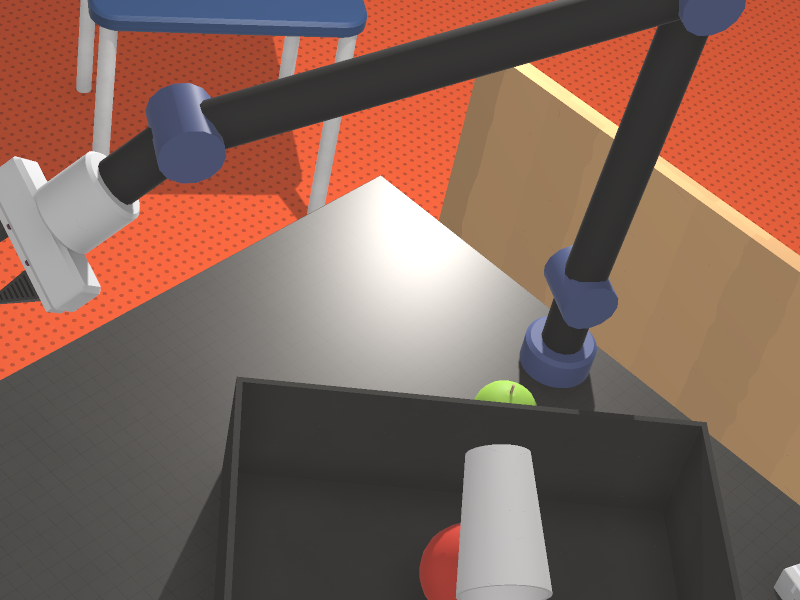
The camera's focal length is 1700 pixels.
Question: How far is the spot at pixel [564, 289] to the cup at [501, 528] (m)? A rough figure will do.
Answer: 0.3 m

Question: What depth would a depth sensor at the camera report for the cup at [501, 528] (m)? A rough figure will do.
Answer: 1.3 m

Question: Let me know whether the spot at pixel [415, 46] is farther from the camera than 2 m. Yes or no?
Answer: no

